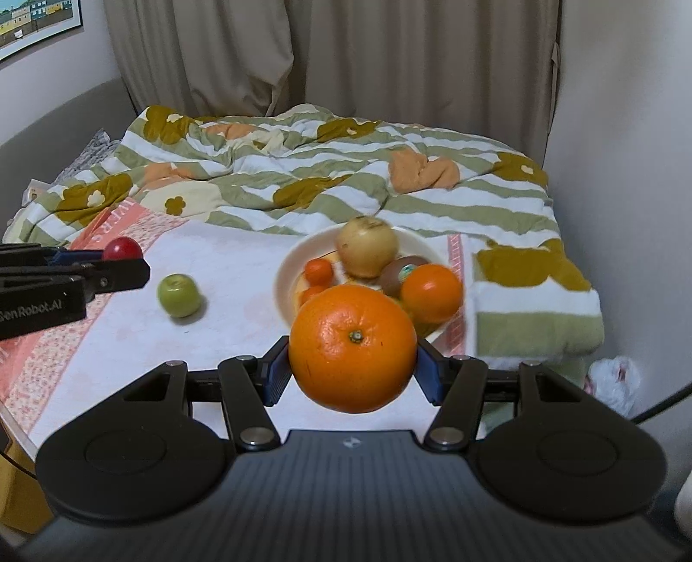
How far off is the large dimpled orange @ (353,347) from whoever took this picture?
0.110 metres.

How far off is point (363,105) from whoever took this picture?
1.332 metres.

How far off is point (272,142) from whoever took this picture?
1.080 metres.

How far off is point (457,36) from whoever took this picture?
0.989 metres.

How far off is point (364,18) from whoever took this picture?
1.028 metres.

